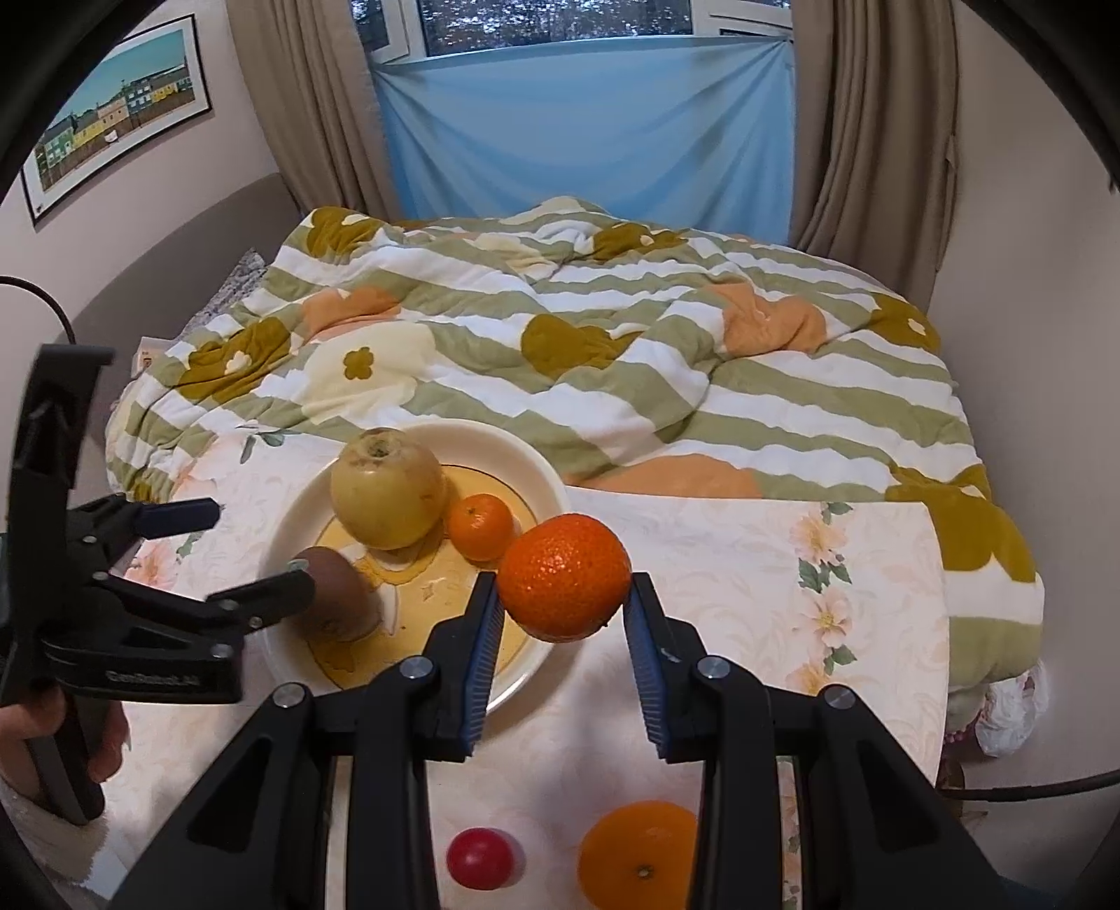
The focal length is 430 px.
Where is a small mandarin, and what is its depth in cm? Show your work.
Position in the image: (564, 576)
Edges: (506, 611), (624, 548)
Apparent size = √((624 - 506)² + (611 - 548)²) = 134 px
Actual size ≈ 3.4 cm
Distance from the camera = focal length · actual size / apparent size = 430 · 3.4 / 134 = 10.9 cm
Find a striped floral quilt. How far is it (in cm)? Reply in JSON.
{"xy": [631, 379], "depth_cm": 51.4}
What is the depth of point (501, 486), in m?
0.27
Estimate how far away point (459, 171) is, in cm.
118.4
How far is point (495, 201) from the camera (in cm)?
125.9
